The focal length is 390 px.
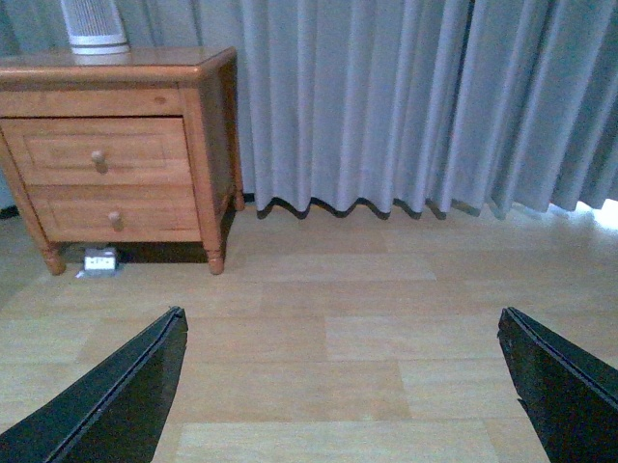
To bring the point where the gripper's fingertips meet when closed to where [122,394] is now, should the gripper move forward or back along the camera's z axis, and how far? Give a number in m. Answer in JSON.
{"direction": "back", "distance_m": 0.029}

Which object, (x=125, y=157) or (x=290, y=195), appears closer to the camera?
(x=125, y=157)

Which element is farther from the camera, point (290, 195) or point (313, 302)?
point (290, 195)

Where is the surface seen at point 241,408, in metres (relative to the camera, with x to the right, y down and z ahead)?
(-0.117, 0.301, 0.667)

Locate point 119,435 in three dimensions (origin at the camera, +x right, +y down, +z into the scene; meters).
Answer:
(-0.036, 0.038, 0.072)

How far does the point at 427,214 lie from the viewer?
1292mm

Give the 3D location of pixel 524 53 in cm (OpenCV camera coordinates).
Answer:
(53.4, -45.3, 94.3)

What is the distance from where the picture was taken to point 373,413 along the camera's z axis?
0.659m

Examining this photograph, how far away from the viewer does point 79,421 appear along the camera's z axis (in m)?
0.063

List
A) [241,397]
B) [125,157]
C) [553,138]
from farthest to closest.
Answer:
[553,138] > [125,157] > [241,397]

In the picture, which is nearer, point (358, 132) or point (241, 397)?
point (241, 397)

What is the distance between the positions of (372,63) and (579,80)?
50.0 centimetres

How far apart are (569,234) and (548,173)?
257 millimetres

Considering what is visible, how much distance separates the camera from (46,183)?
0.833 meters

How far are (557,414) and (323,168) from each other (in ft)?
3.582

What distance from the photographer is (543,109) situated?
3.295 feet

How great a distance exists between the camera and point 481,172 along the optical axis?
1.097 meters

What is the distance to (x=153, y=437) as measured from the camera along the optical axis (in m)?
0.085

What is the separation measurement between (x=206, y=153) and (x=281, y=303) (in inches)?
14.93

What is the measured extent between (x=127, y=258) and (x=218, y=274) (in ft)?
0.890

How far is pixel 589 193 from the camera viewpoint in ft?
3.469

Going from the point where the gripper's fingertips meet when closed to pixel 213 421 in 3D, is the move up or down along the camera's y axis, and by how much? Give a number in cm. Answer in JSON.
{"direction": "down", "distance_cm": 29.0}

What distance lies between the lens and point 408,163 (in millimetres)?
1120

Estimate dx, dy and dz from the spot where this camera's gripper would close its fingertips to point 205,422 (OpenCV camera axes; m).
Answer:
(-0.183, 0.292, 0.541)

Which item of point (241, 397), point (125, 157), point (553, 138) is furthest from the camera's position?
point (553, 138)

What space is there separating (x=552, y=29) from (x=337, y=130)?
22.12 inches

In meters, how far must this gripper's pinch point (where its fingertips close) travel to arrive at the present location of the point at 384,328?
0.773
